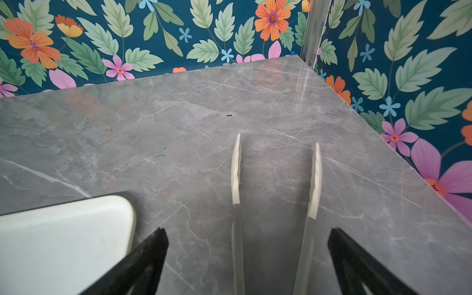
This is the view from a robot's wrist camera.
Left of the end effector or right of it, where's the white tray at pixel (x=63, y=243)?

Left

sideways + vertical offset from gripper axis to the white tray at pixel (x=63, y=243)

Left: 17.4 centimeters / down: 6.4 centimeters

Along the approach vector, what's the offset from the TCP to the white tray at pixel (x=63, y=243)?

4.1 centimeters

